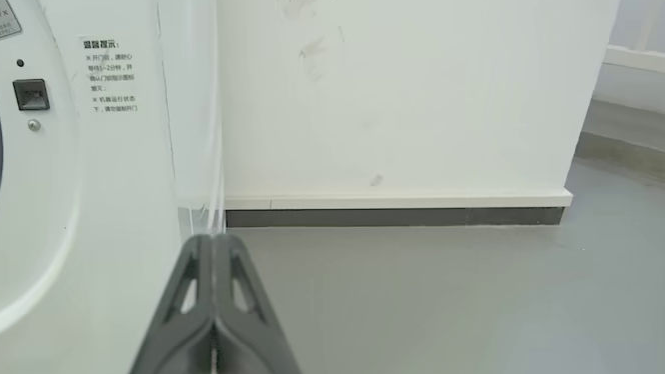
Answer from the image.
| the spot at 196,4 depth (mm) | 467 |
| the spot at 559,147 depth (mm) | 1067 |
| the spot at 461,319 depth (mm) | 874 |
| the spot at 174,136 depth (mm) | 339 |
| the spot at 4,169 depth (mm) | 339 |
| the spot at 270,163 depth (mm) | 1018 |
| sensor-to-spot at 72,182 distance (mm) | 338 |
